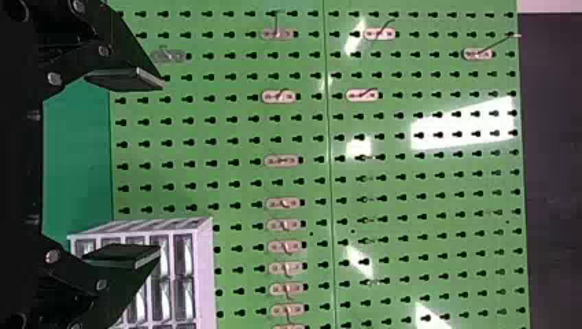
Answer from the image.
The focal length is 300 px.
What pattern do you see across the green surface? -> It has rows of dark keyhole-shaped holes repeated across it.
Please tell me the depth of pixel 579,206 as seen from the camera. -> 84 centimeters
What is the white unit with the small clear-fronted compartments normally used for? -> It is normally used for storing and sorting small parts.
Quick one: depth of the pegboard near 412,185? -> 62 centimeters
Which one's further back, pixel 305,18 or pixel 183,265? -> pixel 305,18
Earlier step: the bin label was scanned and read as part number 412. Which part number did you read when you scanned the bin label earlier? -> The part number read from the bin label was 412.
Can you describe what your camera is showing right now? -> Your camera shows a green panel with rows of holes and several pinkish hook plates attached, a white unit of small compartments at the lower left, and your dark gripper fingers at the left edge.
